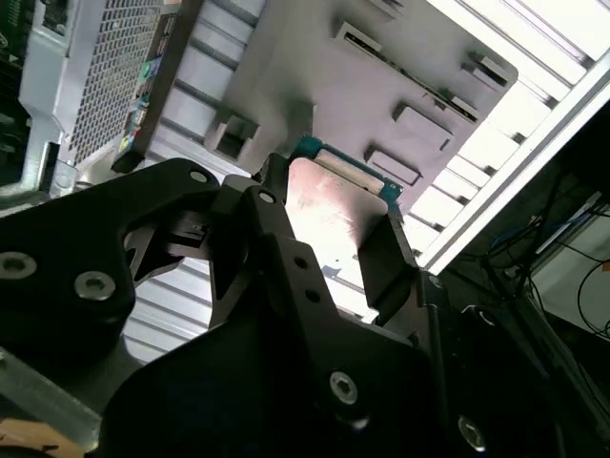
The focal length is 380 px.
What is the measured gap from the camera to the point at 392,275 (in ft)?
0.438

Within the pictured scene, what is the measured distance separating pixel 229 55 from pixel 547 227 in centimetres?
121.8

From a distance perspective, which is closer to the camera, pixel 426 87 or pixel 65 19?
pixel 65 19

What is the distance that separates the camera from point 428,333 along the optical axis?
0.306 ft

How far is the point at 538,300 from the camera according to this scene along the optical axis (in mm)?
1170

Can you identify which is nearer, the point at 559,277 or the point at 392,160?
the point at 392,160

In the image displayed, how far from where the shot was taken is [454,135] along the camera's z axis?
0.356 meters

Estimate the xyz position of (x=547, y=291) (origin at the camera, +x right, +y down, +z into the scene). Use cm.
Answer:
(88.8, 23.8, 136.1)

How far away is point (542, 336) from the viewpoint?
1057mm

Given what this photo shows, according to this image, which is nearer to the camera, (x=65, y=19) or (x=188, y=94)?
(x=65, y=19)

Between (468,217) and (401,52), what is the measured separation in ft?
0.629

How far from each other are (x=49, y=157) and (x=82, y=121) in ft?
0.094

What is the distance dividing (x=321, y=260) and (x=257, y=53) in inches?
9.11

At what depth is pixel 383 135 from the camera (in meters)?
0.359

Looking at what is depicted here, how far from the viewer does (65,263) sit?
0.066m

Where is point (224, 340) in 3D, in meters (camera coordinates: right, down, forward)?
(-0.015, 0.022, 0.071)

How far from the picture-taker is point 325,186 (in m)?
0.146
